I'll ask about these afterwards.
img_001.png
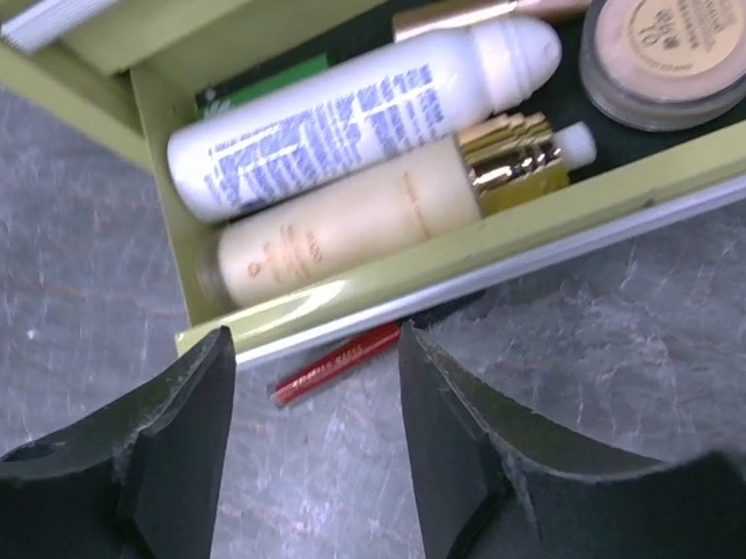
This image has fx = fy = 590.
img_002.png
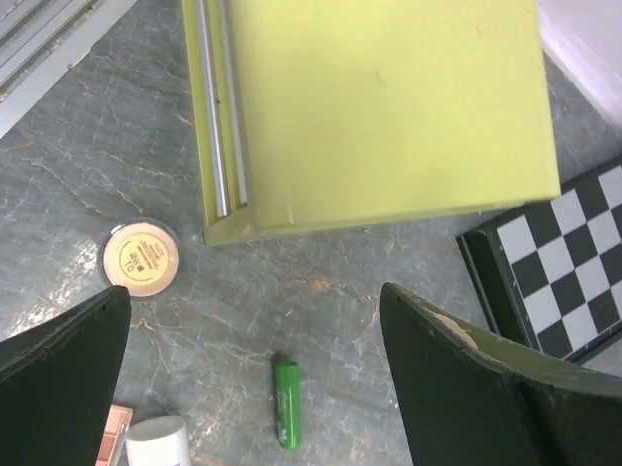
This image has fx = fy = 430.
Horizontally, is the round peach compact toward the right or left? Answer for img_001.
Right

